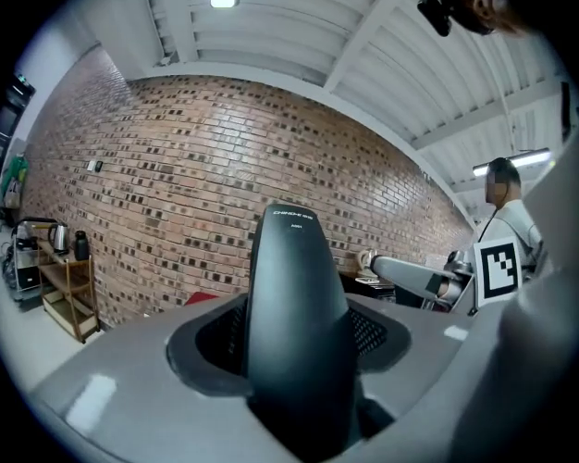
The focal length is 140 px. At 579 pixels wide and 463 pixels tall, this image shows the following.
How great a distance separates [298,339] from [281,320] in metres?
0.01

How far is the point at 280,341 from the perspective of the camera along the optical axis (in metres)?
0.06

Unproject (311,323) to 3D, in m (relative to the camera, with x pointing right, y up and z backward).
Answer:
(0.013, -0.053, -0.072)

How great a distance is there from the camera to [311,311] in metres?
0.08

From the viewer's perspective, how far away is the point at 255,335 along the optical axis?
0.06 metres

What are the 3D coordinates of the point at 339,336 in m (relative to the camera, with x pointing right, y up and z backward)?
(0.030, -0.062, -0.068)

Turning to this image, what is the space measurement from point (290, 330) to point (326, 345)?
0.02 metres

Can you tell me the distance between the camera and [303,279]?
0.09 m

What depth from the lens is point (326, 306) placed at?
0.264 feet

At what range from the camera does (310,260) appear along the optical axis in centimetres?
10.0

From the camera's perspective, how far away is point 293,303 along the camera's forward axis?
7.9cm

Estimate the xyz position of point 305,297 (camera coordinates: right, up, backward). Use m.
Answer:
(0.010, -0.042, -0.082)

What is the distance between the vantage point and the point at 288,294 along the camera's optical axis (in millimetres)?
82

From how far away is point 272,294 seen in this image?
8.1 centimetres
